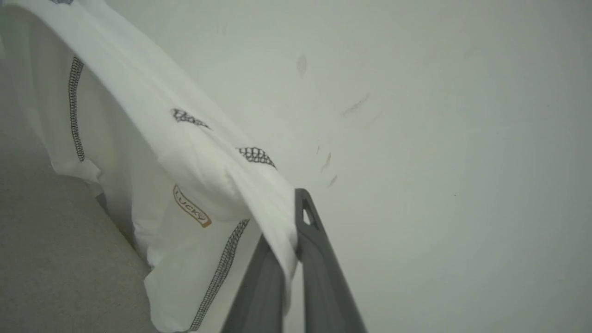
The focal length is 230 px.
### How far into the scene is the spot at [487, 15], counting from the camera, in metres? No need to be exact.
The camera is 0.17 m from the spot at [487, 15].

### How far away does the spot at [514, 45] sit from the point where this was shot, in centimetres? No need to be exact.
Depth: 17 cm.

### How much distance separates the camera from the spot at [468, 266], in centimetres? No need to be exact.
I'd estimate 21 cm.

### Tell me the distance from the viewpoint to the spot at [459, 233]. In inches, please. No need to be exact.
8 in or so.

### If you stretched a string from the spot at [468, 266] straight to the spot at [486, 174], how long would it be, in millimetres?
That's roughly 89 mm.

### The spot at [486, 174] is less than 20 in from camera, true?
yes

